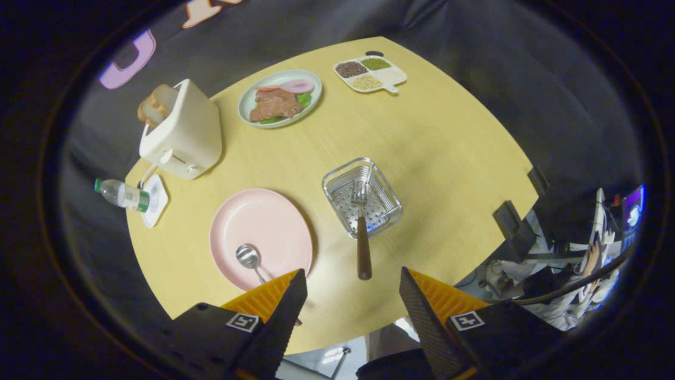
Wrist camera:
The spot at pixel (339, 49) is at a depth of 19.1 inches.
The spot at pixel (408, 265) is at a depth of 11.4 inches.
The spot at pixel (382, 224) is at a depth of 11.7 inches.
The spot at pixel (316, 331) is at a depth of 10.2 inches.
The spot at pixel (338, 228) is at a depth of 12.6 inches.
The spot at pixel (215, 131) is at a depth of 14.1 inches.
